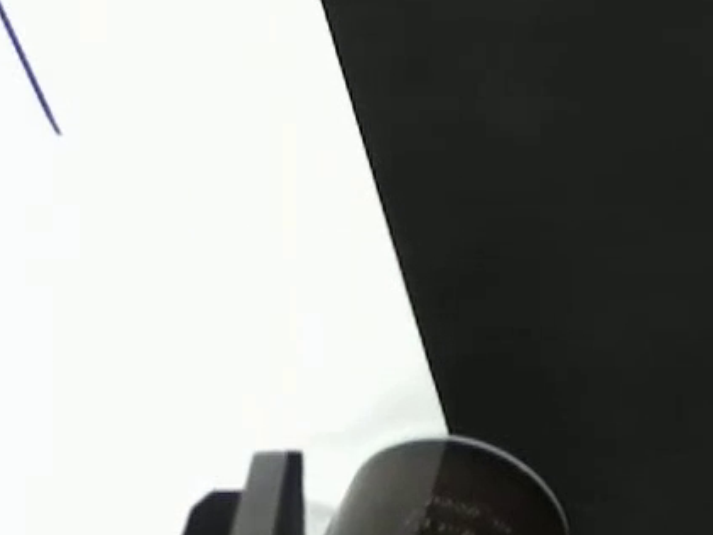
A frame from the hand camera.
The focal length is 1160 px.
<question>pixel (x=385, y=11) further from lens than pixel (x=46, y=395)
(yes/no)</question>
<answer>no</answer>
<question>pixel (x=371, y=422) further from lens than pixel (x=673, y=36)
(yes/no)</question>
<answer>yes</answer>
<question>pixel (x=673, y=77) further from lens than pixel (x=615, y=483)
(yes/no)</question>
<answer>no</answer>
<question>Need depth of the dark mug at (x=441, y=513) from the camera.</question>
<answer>approx. 37.3 centimeters</answer>
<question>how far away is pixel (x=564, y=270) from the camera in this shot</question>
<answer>approx. 36.8 centimeters</answer>
